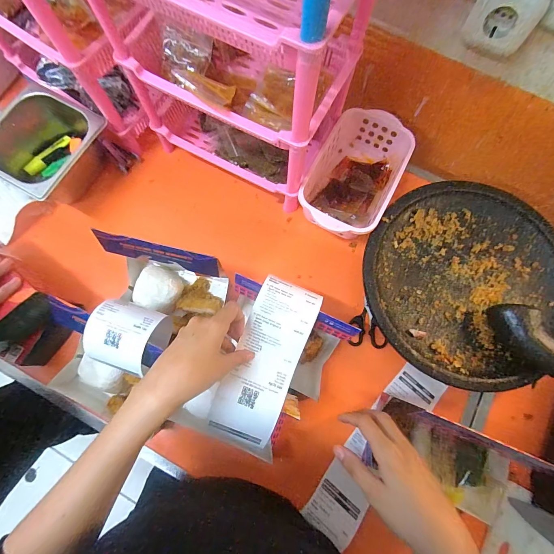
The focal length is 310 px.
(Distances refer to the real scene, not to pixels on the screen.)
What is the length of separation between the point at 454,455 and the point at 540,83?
0.594 m

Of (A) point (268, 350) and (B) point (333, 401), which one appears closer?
(A) point (268, 350)

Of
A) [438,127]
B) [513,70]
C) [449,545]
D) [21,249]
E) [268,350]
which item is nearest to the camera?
[449,545]

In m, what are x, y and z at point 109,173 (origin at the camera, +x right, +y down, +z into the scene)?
(-0.322, -0.198, 0.597)

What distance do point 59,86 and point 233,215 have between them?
0.408 metres

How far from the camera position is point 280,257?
59.3cm

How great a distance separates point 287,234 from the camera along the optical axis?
59.6 centimetres

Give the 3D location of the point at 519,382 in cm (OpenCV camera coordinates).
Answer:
(37.2, 16.2, 47.7)

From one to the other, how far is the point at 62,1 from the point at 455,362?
81.1 centimetres

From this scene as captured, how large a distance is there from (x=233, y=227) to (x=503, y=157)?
22.86 inches

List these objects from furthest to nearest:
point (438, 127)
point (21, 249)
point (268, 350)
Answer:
point (438, 127) → point (21, 249) → point (268, 350)

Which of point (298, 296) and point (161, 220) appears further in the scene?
point (161, 220)

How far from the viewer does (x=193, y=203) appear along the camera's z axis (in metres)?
0.625

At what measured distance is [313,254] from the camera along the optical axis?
1.922 feet

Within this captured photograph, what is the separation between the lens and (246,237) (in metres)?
0.608

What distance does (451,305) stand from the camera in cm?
53.2

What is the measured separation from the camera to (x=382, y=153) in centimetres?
62.9

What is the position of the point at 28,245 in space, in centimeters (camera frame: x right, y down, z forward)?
(-45.9, -5.8, 57.4)

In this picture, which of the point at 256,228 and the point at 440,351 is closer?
the point at 440,351

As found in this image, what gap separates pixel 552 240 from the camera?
1.743ft

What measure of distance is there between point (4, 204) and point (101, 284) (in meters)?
0.216

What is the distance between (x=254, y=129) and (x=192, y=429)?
18.53 inches

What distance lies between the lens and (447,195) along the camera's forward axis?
0.556 metres
